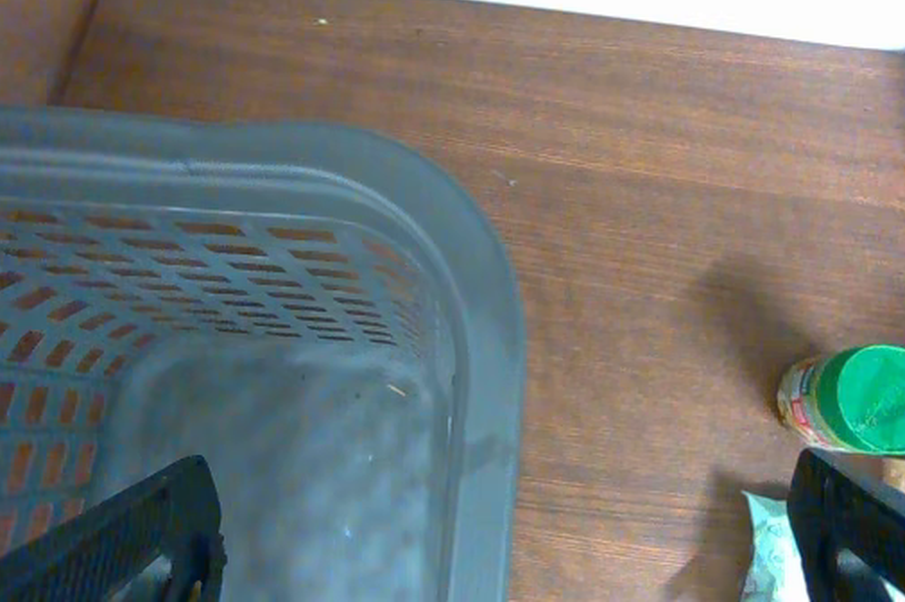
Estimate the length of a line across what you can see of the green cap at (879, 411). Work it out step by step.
Actual span ≈ 6.4 cm
Opposite edges: (879, 346), (879, 452)
Span in the image = 452 - 346 = 106 px
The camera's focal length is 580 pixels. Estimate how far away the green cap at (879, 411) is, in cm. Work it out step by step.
Depth = focal length * actual span / span in the image = 580 * 6.4 / 106 = 35.0 cm
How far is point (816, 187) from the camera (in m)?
0.480
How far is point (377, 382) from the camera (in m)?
0.408
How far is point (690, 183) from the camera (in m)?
0.480
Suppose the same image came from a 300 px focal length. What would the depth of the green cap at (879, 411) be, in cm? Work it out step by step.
Depth = focal length * actual span / span in the image = 300 * 6.4 / 106 = 18.1 cm
